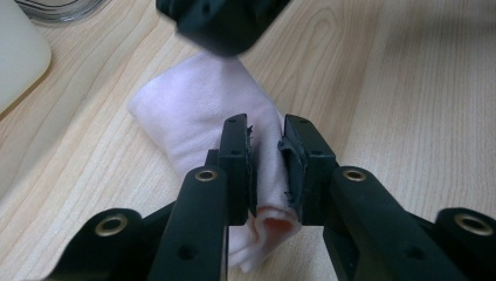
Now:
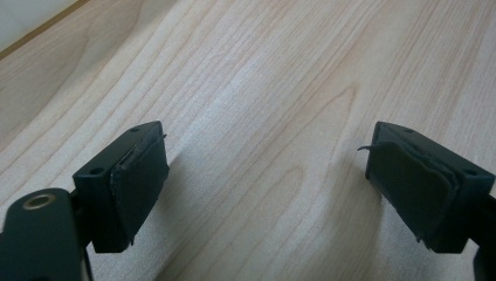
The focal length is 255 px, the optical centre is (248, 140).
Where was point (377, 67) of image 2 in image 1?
out of view
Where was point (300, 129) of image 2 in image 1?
out of view
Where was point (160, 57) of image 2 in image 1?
out of view
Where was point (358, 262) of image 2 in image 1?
out of view
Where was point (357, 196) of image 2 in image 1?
out of view
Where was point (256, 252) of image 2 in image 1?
out of view
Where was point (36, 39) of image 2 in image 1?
out of view
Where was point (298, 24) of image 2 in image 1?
out of view
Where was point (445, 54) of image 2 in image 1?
out of view
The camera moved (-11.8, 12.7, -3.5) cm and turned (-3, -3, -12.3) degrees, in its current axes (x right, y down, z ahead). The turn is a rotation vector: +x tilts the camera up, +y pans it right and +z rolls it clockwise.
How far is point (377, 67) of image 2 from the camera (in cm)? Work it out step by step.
Match in image 1: out of view, so can't triangulate
Depth ≈ 12.4 cm
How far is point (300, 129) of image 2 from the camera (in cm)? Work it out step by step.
Match in image 1: out of view, so can't triangulate
Depth ≈ 11.0 cm
